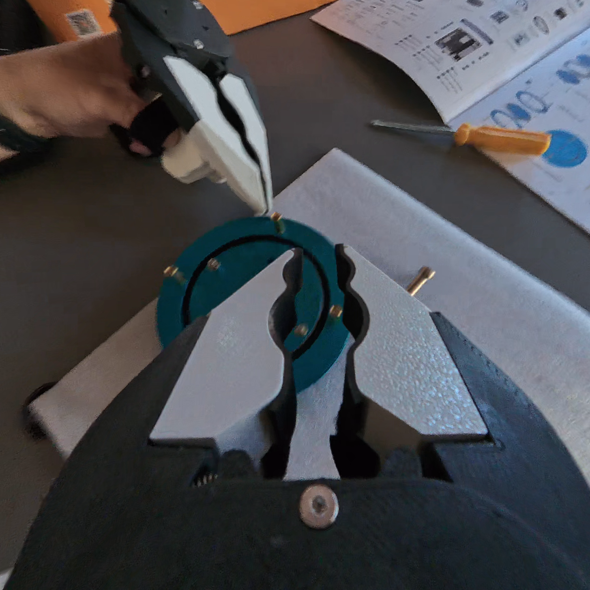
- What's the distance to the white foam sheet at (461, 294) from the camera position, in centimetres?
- 21.4 centimetres
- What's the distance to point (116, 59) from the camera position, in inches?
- 8.6 inches
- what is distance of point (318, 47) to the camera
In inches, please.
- 12.8 inches
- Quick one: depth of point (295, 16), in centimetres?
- 34.7 centimetres
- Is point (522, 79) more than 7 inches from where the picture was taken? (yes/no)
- yes
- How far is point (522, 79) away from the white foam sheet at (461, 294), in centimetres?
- 23.3 centimetres
